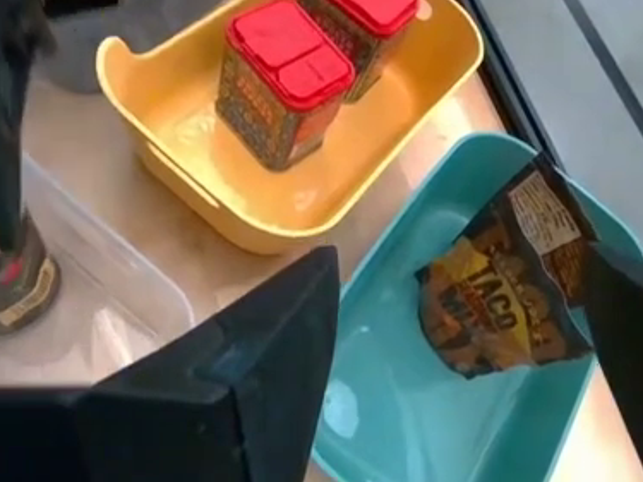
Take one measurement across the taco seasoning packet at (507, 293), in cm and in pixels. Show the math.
Actual size ≈ 8.4 cm
Edge pixels: (491, 200), (521, 366)
Size in the image = √((521 − 491)² + (366 − 200)²) = 169 px
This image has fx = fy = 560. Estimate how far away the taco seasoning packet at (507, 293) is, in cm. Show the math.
Depth = focal length × actual size ÷ size in the image = 560 × 8.4 ÷ 169 = 27.8 cm
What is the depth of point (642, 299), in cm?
8.4
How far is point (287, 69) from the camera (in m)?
0.290
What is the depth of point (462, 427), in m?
0.324
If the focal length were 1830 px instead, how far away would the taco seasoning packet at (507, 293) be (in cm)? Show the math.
Depth = focal length × actual size ÷ size in the image = 1830 × 8.4 ÷ 169 = 91.0 cm
